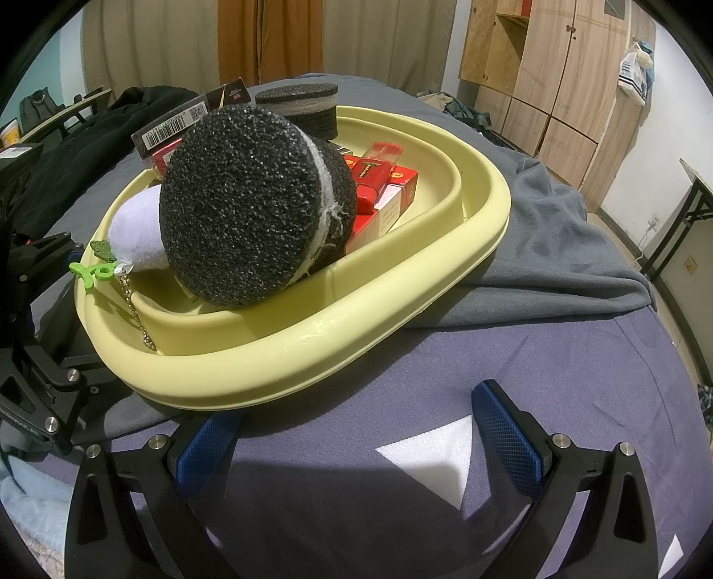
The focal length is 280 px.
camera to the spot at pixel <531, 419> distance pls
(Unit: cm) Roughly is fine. Around 7 centimeters.
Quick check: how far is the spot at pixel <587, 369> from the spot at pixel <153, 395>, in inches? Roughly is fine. Around 8 inches.
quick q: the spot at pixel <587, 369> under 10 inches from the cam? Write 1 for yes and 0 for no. 1
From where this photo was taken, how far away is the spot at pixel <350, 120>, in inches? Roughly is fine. Around 8 inches.
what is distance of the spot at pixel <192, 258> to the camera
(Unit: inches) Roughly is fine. Around 3 inches.
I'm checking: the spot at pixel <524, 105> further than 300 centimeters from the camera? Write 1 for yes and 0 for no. 0
